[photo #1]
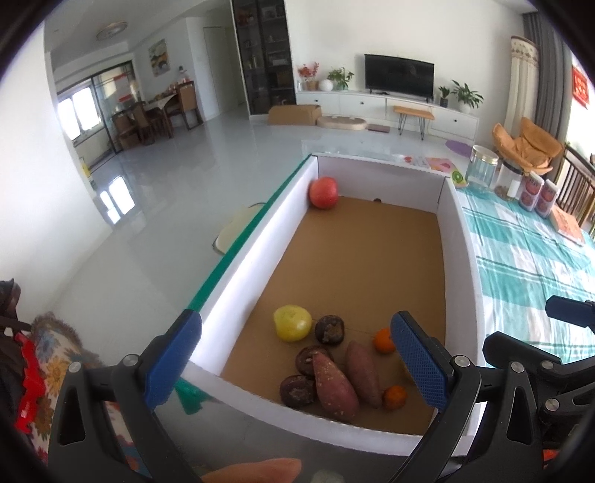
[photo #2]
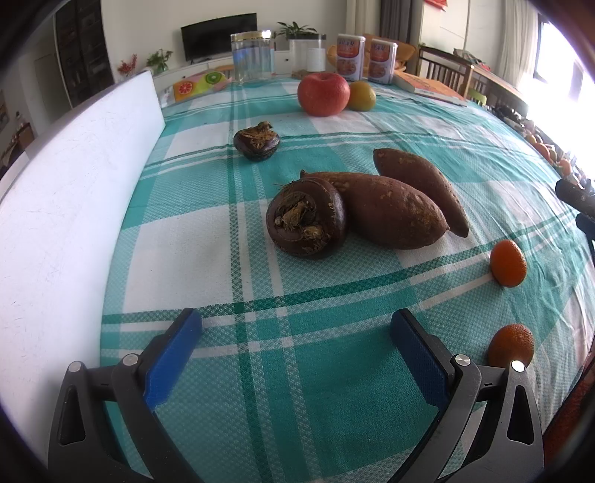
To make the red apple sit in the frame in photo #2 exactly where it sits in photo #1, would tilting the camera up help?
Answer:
yes
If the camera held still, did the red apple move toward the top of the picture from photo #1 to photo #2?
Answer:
yes
